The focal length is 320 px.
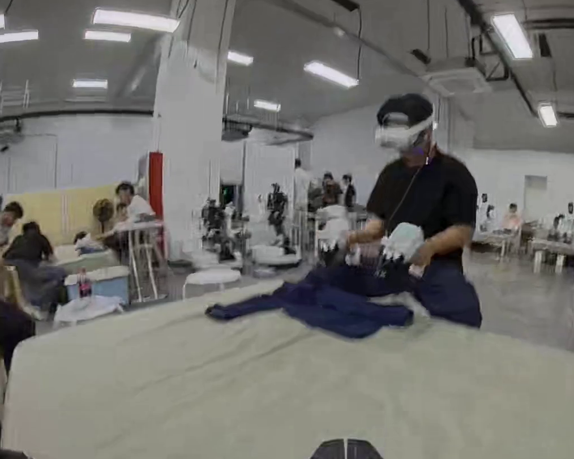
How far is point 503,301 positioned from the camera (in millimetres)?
2678

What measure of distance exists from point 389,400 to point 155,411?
0.412 metres

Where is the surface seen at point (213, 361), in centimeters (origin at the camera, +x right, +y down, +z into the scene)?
(-17.0, 28.2, 66.2)

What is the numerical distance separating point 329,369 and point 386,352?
15.5 centimetres

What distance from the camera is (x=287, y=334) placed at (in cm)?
79.7

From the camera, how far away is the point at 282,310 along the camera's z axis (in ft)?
3.279

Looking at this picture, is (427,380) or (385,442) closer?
(385,442)

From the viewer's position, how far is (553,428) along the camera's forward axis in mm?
313

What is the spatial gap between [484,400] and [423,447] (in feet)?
0.591

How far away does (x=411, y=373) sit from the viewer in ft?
1.826

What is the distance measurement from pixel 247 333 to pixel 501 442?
25.81 inches

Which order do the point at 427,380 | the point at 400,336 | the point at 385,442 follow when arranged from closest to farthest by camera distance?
1. the point at 385,442
2. the point at 427,380
3. the point at 400,336

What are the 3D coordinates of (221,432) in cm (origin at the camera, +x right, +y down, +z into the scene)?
(-11.2, 29.6, 41.7)

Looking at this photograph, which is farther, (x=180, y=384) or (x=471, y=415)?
(x=180, y=384)

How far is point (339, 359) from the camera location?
0.640 meters

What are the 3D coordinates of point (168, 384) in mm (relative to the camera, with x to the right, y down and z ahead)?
(-248, 291, 568)

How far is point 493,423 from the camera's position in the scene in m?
0.362

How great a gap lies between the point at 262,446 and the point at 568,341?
7.995ft

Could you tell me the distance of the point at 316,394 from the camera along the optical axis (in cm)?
50.7

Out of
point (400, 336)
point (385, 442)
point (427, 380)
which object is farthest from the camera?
point (400, 336)

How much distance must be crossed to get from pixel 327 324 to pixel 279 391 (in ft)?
1.178

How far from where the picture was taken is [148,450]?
0.374 metres
